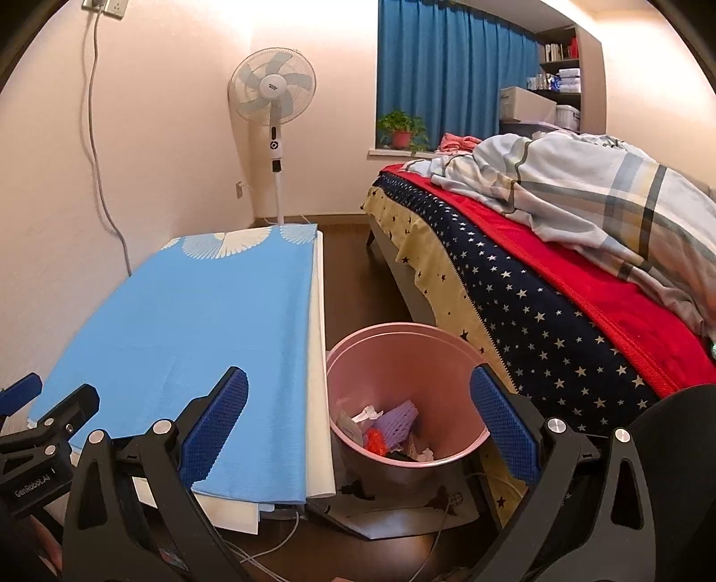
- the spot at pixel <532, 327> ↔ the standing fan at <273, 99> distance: 1412 mm.
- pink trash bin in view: True.
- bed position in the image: <560, 269>
